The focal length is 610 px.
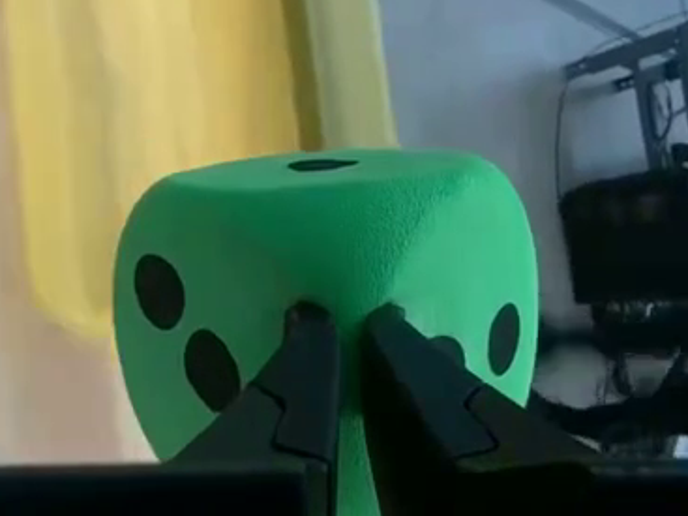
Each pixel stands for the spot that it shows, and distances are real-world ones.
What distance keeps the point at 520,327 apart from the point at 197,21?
270 millimetres

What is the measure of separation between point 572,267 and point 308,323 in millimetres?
2606

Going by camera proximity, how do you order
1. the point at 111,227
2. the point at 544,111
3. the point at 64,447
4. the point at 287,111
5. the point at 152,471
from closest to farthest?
the point at 152,471, the point at 64,447, the point at 111,227, the point at 287,111, the point at 544,111

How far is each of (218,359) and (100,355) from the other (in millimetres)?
175

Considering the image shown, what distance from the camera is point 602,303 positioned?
2448 millimetres

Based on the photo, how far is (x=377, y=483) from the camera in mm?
92

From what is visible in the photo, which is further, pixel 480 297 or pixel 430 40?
pixel 430 40

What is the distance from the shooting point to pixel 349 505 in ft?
0.349

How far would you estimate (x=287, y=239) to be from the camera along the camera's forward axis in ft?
0.364

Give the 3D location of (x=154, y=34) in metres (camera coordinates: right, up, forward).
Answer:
(-0.100, 0.118, 0.312)

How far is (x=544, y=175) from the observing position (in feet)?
8.434

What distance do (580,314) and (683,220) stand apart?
596mm

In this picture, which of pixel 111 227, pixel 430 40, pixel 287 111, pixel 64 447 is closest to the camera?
pixel 64 447

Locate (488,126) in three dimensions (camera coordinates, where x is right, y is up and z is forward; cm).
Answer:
(53.2, 48.9, 229.9)

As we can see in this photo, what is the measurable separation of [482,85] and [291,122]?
2.094 metres

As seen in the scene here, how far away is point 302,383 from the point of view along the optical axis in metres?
0.076

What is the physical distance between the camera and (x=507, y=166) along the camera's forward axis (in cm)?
236.4

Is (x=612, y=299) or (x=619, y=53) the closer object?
(x=612, y=299)

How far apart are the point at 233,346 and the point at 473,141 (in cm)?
218.7

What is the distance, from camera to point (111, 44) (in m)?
0.294

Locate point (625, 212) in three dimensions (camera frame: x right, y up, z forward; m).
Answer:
(1.051, 0.171, 2.359)

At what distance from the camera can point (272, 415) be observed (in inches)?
2.67

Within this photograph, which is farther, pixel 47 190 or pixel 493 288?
pixel 47 190
